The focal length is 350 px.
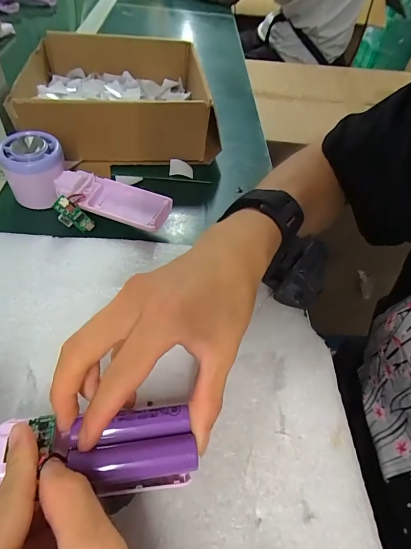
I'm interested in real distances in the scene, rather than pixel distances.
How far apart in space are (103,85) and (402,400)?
0.486 meters

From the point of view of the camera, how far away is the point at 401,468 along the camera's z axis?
0.911ft

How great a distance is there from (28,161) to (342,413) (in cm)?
32.4

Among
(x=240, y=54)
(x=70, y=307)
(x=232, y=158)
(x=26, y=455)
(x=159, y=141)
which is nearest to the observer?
(x=26, y=455)

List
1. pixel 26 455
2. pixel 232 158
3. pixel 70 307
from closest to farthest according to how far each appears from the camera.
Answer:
pixel 26 455, pixel 70 307, pixel 232 158

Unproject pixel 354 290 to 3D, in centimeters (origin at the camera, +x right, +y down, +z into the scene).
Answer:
(43.1, 4.6, 102.3)

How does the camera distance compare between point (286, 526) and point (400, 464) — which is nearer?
point (286, 526)

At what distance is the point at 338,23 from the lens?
3.443 feet

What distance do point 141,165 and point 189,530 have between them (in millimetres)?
352

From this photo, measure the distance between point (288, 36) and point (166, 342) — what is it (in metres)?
1.206

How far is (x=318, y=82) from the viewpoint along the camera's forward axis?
0.785 m

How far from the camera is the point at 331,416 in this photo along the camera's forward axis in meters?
0.231

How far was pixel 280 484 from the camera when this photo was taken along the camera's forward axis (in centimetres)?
20.3

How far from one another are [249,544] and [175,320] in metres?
0.125

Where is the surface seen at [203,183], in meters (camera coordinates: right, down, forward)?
(-0.003, -0.105, 0.396)

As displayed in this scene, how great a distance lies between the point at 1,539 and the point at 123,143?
35.3 centimetres

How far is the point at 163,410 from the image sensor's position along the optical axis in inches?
7.70

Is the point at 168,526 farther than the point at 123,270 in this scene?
No

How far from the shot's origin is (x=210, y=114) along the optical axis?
1.228 feet

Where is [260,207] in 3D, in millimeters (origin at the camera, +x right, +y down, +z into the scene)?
(40, -49, 256)

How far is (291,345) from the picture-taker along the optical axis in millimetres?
264

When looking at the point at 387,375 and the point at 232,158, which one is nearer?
the point at 387,375

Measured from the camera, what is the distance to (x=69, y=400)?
0.176 m
